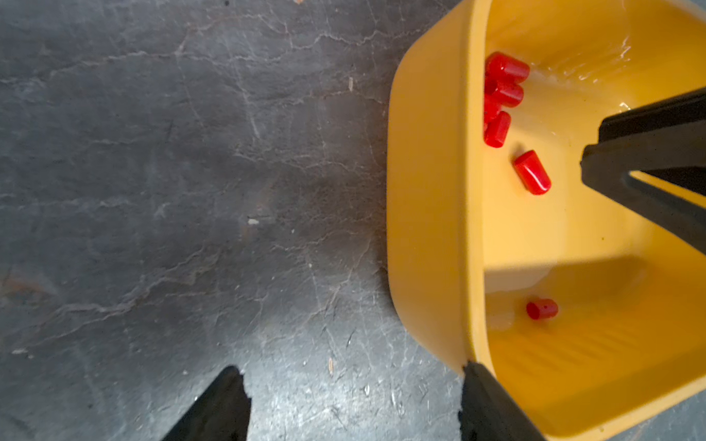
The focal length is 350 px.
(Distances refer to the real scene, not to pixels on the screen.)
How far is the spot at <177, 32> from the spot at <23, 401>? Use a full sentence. The spot at <177, 32> and the spot at <23, 401> are 11.8 centimetres apart.
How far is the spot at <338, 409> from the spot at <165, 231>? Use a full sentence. The spot at <338, 409> and the spot at <165, 231> are 9.7 centimetres apart.
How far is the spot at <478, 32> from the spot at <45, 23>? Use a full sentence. The spot at <478, 32> and the spot at <45, 23> are 13.2 centimetres apart.
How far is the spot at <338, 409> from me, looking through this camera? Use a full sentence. Measured from the camera, the spot at <338, 409> is 15.2 centimetres away.
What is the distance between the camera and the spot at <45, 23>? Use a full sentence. Along the camera's viewing axis, the spot at <45, 23> is 10.1 centimetres out.
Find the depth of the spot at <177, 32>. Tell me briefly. The depth at the spot at <177, 32> is 11.7 centimetres.
